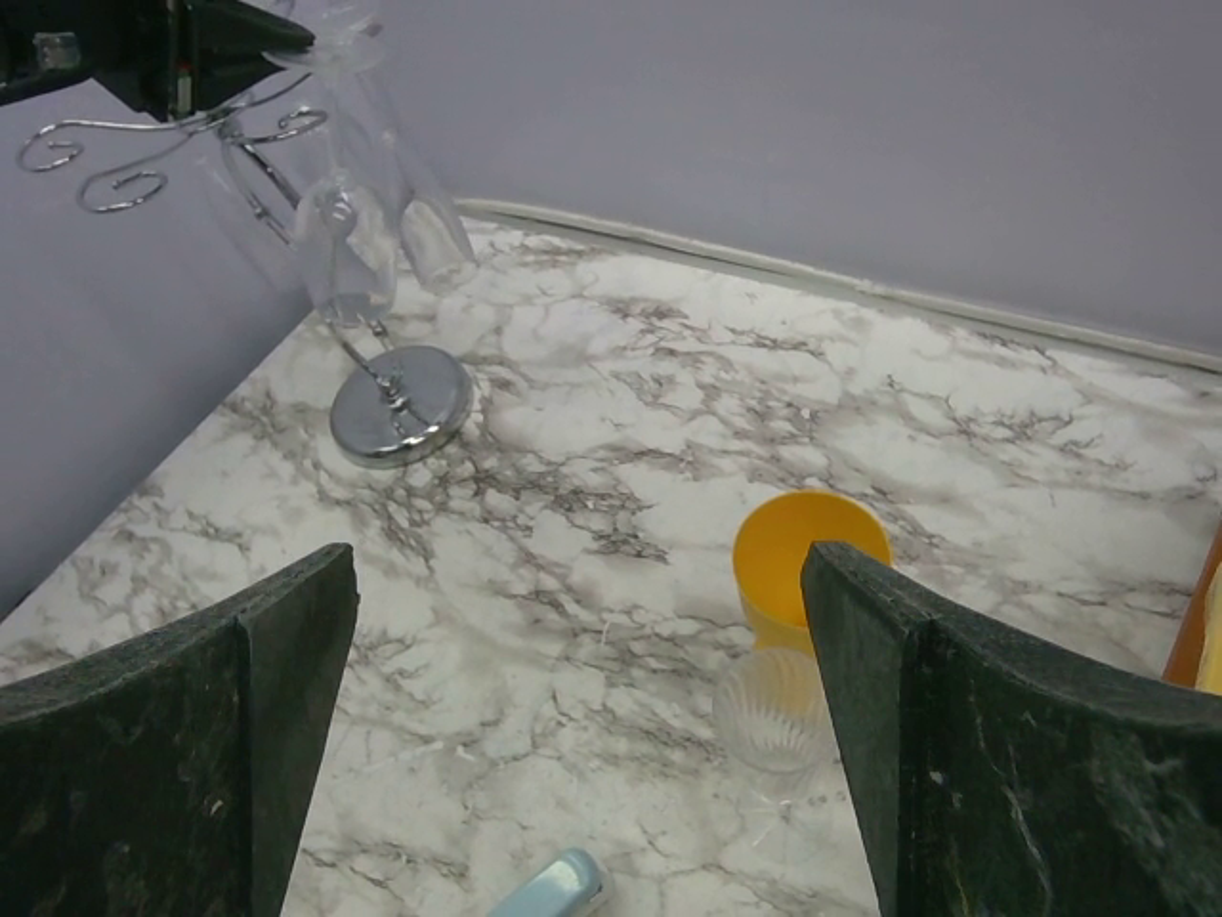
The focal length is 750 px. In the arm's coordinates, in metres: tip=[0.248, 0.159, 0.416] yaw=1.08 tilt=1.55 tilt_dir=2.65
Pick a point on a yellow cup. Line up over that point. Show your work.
Yellow cup: at (778, 533)
Going straight down, the gripper lands at: (726, 891)
Offset right in the image ≈ 0.057 m
Offset up in the image ≈ 0.150 m
Image right, in the arm's axes = (cos(yaw), sin(yaw)) = (cos(1.08), sin(1.08)) = (0.471, 0.882)
Image up, in the arm's axes = (-sin(yaw), cos(yaw)) = (-0.882, 0.471)
Move = offset right · image right + offset up · image up = 0.057 · (0.471, 0.882) + 0.150 · (-0.882, 0.471) = (-0.105, 0.121) m
Target = tip + move = (0.248, 0.159) + (-0.105, 0.121) = (0.143, 0.280) m
Length of the move = √((-0.105)² + 0.121²) = 0.160 m
Lined up to begin with (within 0.02 m)? 0.160 ≥ 0.02, so no
